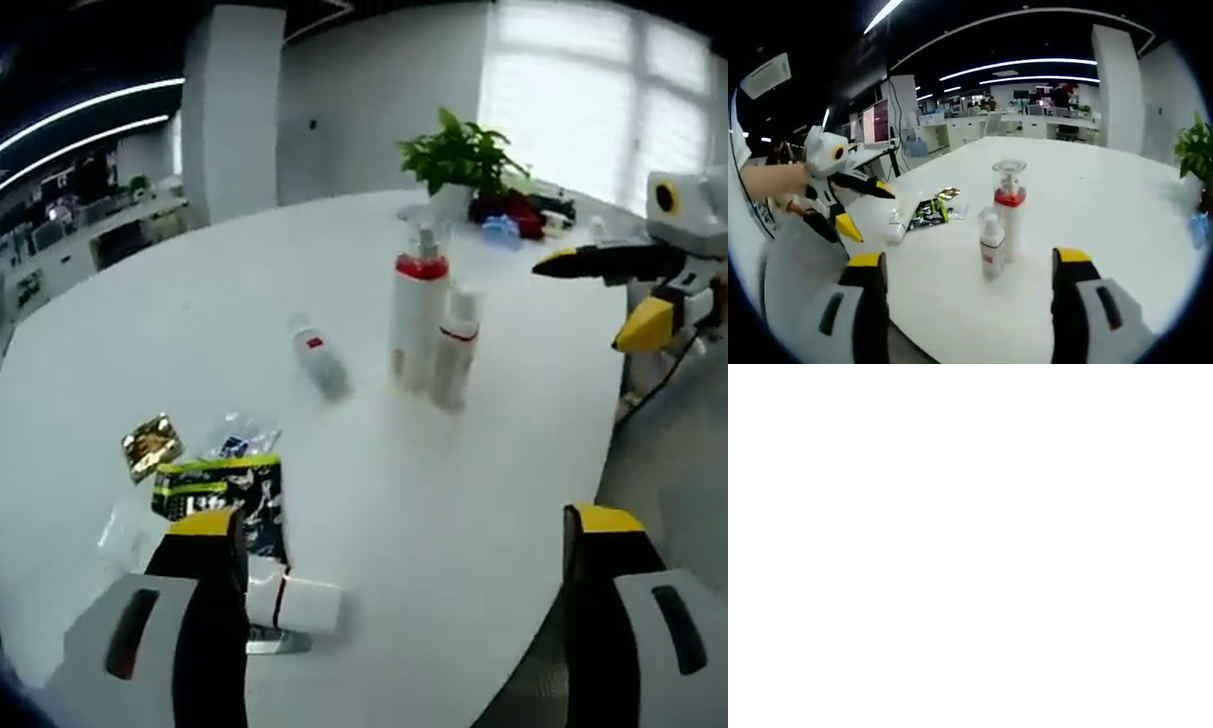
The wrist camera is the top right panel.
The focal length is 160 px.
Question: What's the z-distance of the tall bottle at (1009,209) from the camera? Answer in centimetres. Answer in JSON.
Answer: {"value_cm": 19.7}

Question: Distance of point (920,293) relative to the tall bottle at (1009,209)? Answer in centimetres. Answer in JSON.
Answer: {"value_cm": 19.5}

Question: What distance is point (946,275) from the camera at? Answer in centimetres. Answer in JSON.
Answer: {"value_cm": 23.3}

